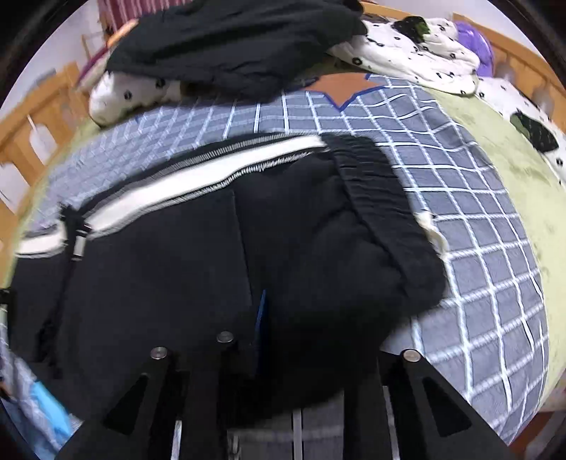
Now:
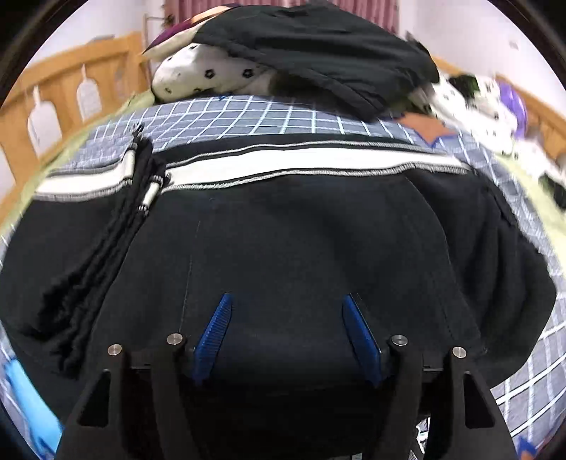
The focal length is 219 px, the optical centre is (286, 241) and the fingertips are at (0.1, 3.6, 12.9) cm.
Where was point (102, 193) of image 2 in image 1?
[56, 251]
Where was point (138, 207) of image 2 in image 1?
[72, 259]
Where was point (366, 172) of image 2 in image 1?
[198, 192]
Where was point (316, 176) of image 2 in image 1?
[159, 210]
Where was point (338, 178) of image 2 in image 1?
[176, 207]
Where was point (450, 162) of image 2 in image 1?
[294, 147]
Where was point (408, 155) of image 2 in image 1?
[246, 156]
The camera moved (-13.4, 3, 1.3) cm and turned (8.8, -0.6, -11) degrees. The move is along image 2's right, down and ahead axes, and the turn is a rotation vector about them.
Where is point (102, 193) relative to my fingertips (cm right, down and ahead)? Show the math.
Match in image 1: (56, 251)
Lens distortion: too large to triangulate
Depth ≈ 14.7 cm
Right of the camera ≈ -17.3 cm
Down from the camera ≈ -4.5 cm
From the fingertips = (right, down, depth) - fingertips = (-17.3, -4.5, 14.7) - (0.1, 3.6, 12.9) = (-17.4, -8.1, 1.8) cm
Between the fingers? no
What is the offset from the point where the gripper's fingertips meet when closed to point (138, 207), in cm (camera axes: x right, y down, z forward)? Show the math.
Match in image 1: (72, 259)
Lens distortion: too large to triangulate
Depth ≈ 14.5 cm
Right of the camera ≈ -11.9 cm
Down from the camera ≈ -2.7 cm
From the fingertips = (right, down, depth) - fingertips = (-11.9, -2.7, 14.5) - (0.1, 3.6, 12.9) = (-12.0, -6.3, 1.6) cm
Between the fingers? no
